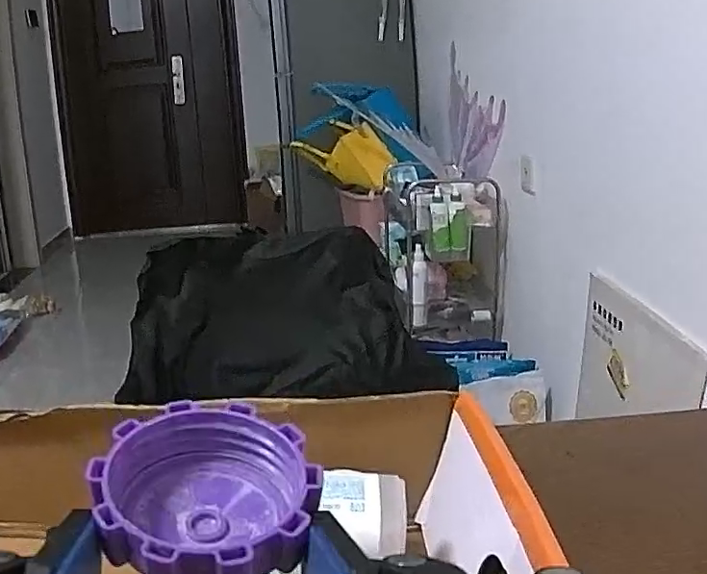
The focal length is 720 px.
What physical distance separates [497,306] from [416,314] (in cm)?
22.8

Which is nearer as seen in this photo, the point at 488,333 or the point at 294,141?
the point at 488,333

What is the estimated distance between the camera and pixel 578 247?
1.426 m

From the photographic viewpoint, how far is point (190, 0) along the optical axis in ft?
13.771

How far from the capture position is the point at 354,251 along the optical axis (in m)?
1.404

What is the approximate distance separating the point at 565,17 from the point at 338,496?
137.3 cm

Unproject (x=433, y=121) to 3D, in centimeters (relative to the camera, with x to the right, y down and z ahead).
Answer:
(30.6, -60.4, 258.6)

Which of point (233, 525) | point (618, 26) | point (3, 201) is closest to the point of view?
point (233, 525)

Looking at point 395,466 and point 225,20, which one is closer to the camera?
point 395,466

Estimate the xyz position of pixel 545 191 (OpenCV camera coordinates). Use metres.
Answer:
(0.443, -0.219, 1.590)

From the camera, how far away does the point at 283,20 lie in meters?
2.671

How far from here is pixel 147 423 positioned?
153 mm

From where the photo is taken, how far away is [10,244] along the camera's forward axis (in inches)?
139.12

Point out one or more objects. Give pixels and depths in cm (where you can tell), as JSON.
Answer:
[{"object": "purple cap", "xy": [205, 496], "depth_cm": 15.2}, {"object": "white bottle", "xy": [354, 511]}]

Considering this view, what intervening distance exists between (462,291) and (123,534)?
1819 millimetres

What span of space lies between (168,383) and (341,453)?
98.4 cm

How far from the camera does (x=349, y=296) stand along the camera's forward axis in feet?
4.525

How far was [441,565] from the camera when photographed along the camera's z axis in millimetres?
98
